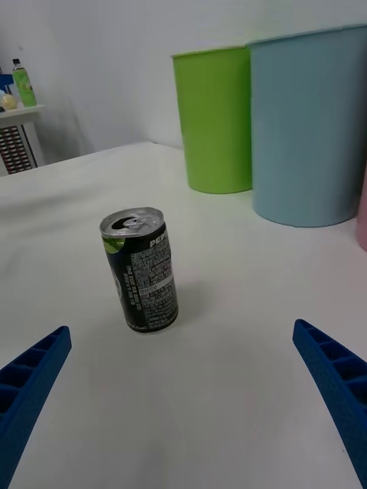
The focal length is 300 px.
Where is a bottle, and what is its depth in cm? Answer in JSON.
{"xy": [24, 82], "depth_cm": 140.2}
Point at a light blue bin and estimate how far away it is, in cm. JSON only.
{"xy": [310, 127], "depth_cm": 33.6}
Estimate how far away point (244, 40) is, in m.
0.549
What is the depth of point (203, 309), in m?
0.292
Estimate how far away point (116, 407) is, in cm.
21.5
